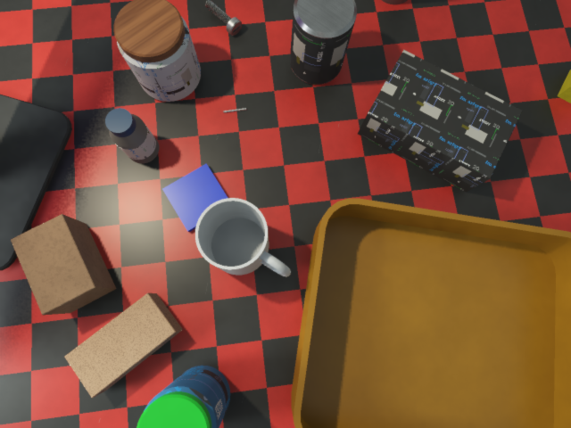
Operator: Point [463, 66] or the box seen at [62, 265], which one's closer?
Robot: The box seen at [62, 265]
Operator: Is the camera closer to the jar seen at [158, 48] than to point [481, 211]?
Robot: Yes
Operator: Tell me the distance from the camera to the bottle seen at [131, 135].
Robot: Approx. 46.4 cm
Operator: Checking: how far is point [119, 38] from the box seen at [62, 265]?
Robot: Approx. 26.0 cm
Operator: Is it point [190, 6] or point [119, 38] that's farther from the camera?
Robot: Point [190, 6]
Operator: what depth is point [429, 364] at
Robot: Approx. 48.6 cm
